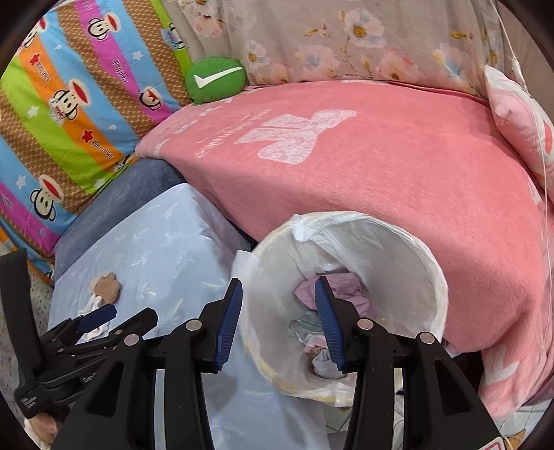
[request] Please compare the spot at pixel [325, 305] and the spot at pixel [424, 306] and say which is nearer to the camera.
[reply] the spot at pixel [325, 305]
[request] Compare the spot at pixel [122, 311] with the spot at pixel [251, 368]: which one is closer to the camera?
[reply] the spot at pixel [251, 368]
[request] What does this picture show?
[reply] A black gripper is held over a pale round container with some crumpled fabric inside, next to a pink-covered bed or couch and a surface draped in light blue-grey cloth.
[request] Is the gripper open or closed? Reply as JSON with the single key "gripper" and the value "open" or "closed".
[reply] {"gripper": "open"}
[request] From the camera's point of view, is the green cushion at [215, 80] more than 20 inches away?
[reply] yes
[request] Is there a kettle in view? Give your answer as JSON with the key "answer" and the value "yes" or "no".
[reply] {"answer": "no"}
